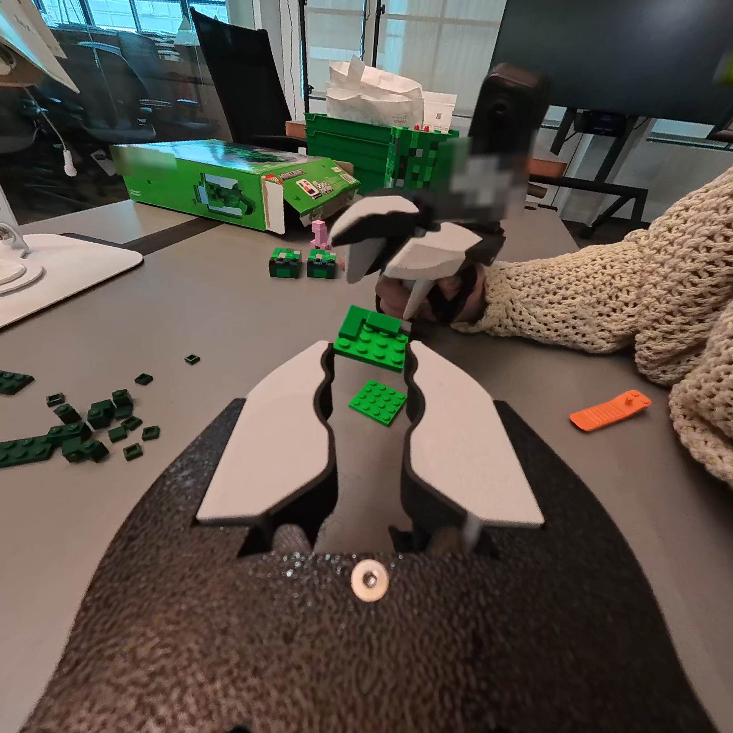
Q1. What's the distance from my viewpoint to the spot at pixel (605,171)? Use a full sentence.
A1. From where the picture was taken, the spot at pixel (605,171) is about 237.2 cm away.

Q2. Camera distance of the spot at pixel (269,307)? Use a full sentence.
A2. In camera coordinates, the spot at pixel (269,307) has a depth of 31.2 cm.

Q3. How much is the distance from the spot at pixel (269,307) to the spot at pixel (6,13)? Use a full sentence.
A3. In the real scene, the spot at pixel (269,307) and the spot at pixel (6,13) are separated by 29.9 cm, point to point.

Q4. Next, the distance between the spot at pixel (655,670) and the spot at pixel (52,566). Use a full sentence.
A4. A string stretched from the spot at pixel (655,670) to the spot at pixel (52,566) would measure 20.7 cm.

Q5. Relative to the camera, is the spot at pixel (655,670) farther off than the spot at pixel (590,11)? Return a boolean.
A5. false

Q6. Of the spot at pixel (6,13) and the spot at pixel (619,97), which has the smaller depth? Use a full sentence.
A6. Comparing how far the spot at pixel (6,13) and the spot at pixel (619,97) are from the camera, the nearer is the spot at pixel (6,13).

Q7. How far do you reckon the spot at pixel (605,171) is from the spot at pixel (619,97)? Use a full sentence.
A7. The spot at pixel (605,171) and the spot at pixel (619,97) sit about 48.0 cm from each other.

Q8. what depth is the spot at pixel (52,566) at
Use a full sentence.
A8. Looking through the camera, the spot at pixel (52,566) is about 13.5 cm away.

